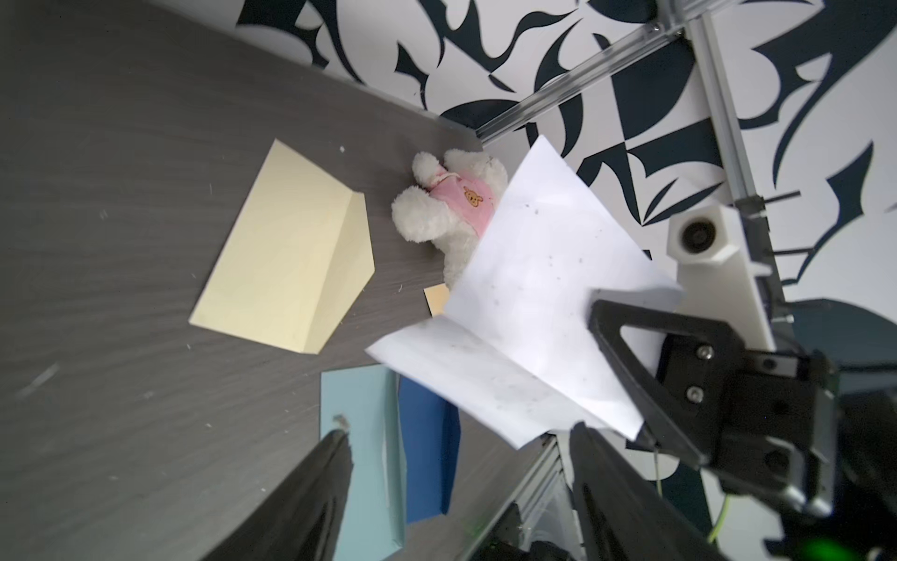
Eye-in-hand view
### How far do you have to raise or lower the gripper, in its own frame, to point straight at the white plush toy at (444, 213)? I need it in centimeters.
Down 5.7 centimeters.

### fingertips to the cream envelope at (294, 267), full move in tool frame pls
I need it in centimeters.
Left 19.6 centimeters, then down 8.1 centimeters, then forward 27.8 centimeters.

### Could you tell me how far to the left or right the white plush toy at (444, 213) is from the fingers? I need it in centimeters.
Left 1.9 centimeters.

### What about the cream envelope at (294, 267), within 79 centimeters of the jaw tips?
Yes.

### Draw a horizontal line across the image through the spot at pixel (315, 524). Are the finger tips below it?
No.

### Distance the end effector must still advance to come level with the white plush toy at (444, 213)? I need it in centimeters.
40.5 centimeters.

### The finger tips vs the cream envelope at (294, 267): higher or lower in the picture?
Lower.

